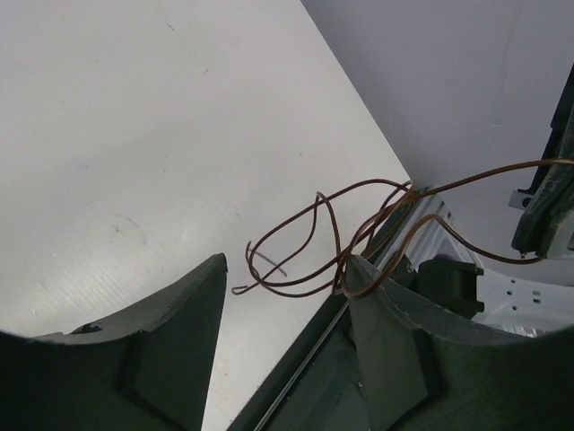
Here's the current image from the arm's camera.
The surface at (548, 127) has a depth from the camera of 57.0 centimeters.
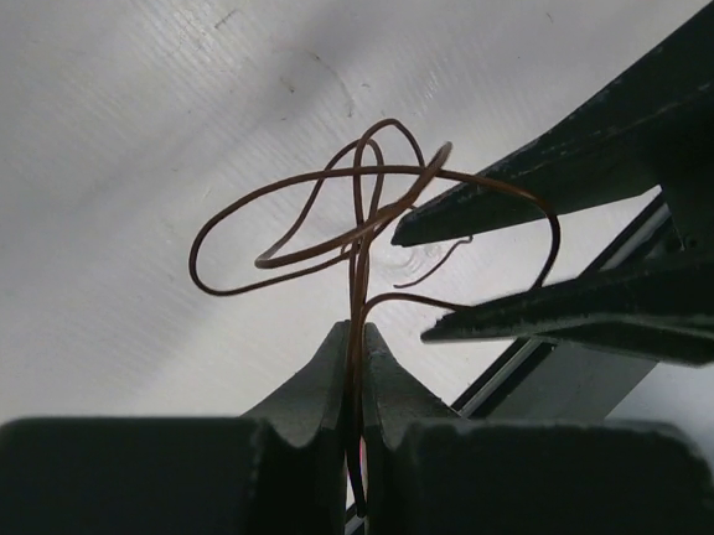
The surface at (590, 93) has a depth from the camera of 27.9 centimeters.
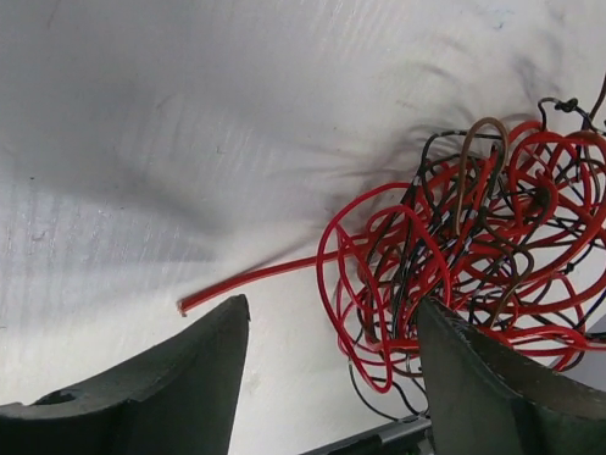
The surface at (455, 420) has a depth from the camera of 9.5 centimeters.
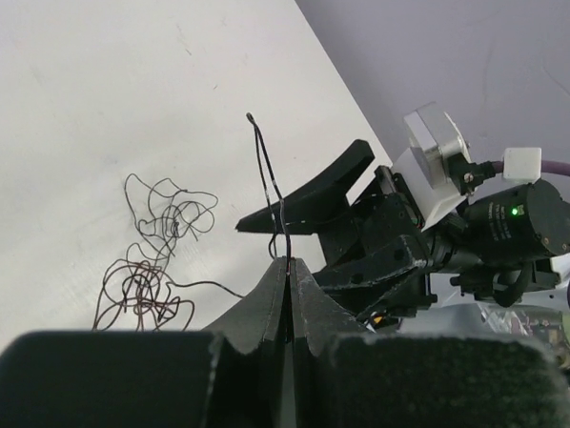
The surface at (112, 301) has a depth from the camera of 45.3 centimeters.
